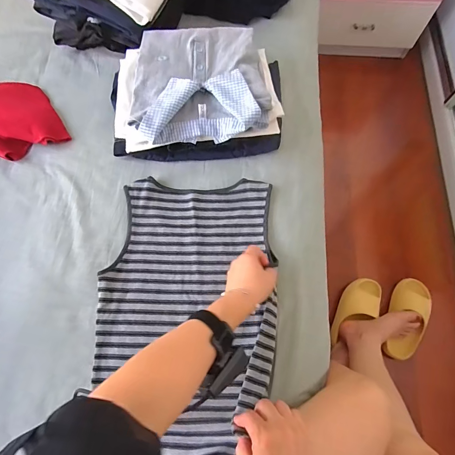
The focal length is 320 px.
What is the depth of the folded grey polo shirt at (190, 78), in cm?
60.7
